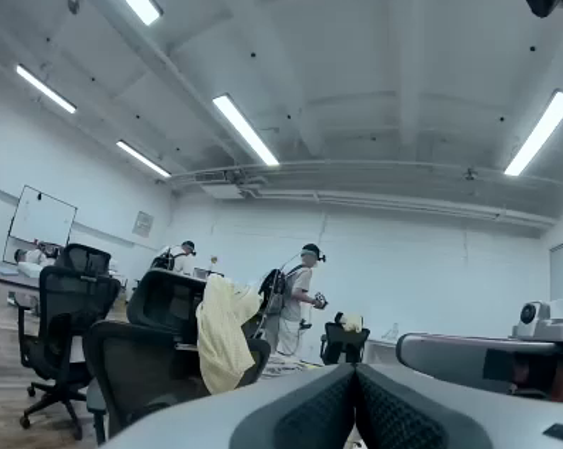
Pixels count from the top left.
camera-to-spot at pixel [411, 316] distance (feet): 8.6
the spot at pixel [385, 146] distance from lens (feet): 11.0
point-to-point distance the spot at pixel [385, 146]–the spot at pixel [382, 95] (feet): 3.3
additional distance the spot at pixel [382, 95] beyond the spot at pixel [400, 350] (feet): 8.0
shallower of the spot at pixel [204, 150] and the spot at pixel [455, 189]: spot at pixel [455, 189]
